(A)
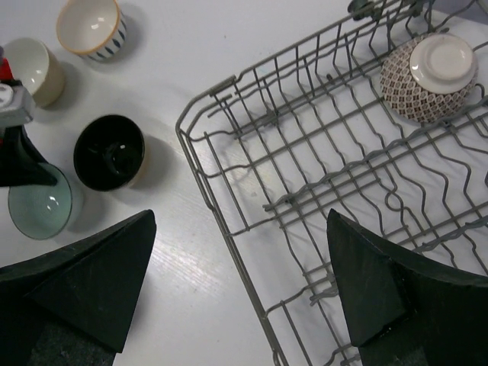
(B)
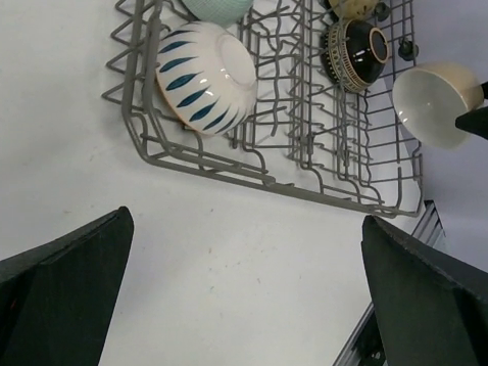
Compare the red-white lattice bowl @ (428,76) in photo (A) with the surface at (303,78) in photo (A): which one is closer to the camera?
the red-white lattice bowl @ (428,76) in photo (A)
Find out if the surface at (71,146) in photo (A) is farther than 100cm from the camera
nope
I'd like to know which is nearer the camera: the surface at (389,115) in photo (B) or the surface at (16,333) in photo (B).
the surface at (16,333) in photo (B)
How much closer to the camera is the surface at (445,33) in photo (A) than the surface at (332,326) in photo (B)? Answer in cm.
12.6cm
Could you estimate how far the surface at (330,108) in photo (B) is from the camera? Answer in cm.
around 58.8cm
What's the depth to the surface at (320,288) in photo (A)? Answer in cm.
around 39.3cm
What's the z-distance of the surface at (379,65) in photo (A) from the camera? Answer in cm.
around 42.4cm
